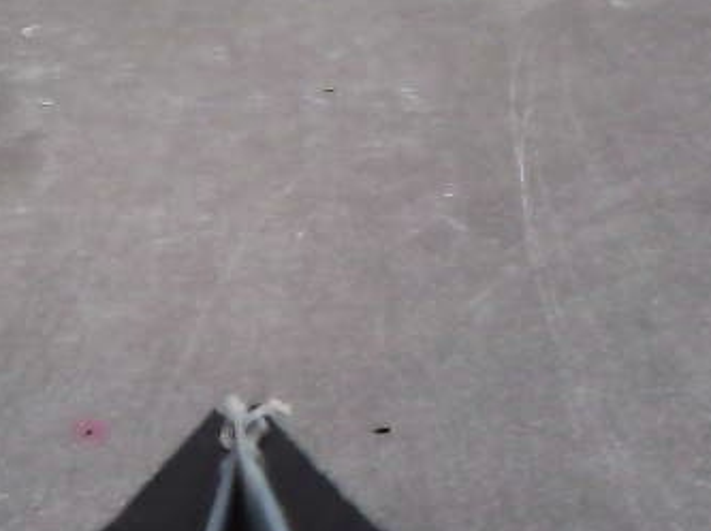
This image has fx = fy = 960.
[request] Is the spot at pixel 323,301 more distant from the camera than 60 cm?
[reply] No.
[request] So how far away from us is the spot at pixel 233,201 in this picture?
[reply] Somewhere near 40.1 cm.
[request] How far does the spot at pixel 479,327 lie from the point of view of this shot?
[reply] Close to 34.0 cm.
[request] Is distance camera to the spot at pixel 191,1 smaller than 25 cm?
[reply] No.
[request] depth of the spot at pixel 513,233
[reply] Close to 39.0 cm.
